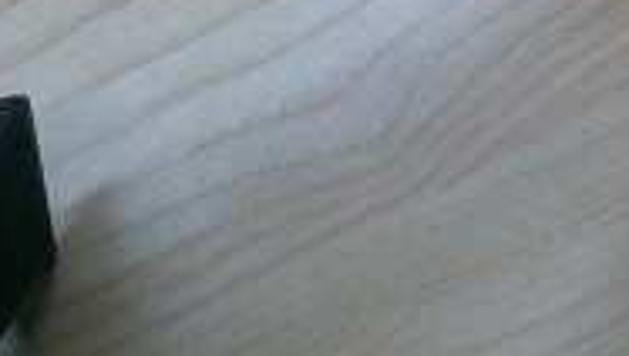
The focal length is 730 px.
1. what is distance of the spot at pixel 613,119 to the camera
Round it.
10 centimetres from the camera.
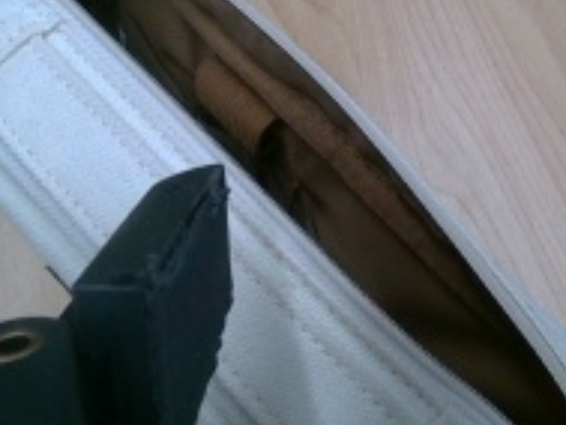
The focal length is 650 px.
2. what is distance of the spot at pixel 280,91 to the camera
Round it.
15 centimetres from the camera.
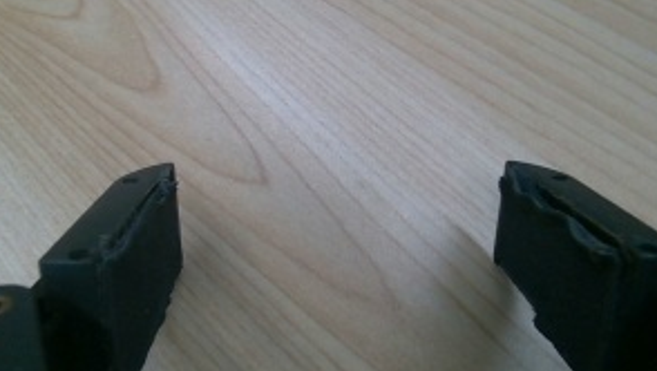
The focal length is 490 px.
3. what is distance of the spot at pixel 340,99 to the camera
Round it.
13 centimetres from the camera.
